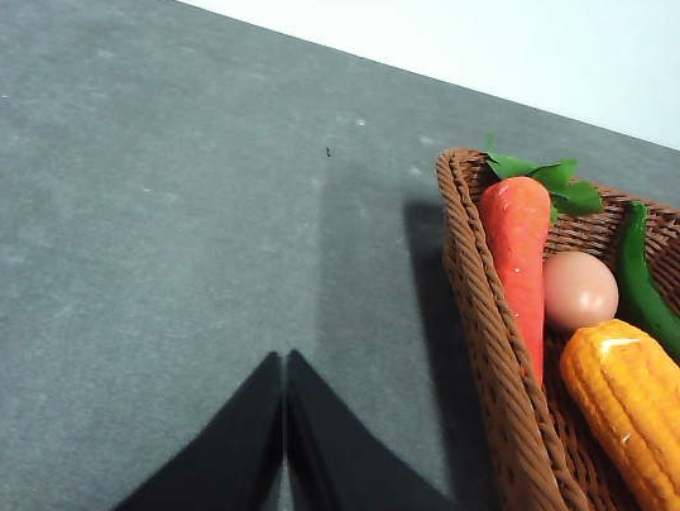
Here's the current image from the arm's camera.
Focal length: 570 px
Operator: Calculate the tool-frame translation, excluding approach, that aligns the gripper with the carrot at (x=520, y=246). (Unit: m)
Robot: right by 0.131, down by 0.052
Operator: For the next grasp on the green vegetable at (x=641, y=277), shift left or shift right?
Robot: right
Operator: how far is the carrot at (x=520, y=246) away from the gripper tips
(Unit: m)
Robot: 0.241
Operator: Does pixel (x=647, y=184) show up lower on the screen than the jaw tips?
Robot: No.
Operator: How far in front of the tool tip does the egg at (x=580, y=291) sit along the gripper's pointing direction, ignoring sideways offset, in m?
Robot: 0.179
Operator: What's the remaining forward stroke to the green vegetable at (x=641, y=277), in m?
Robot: 0.225
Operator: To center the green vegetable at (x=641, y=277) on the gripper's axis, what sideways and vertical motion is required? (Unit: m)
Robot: right by 0.223, down by 0.085
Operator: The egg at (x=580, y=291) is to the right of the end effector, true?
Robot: Yes.
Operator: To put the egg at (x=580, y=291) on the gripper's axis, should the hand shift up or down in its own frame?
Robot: down
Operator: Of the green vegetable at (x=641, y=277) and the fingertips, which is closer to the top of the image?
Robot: The green vegetable at (x=641, y=277).
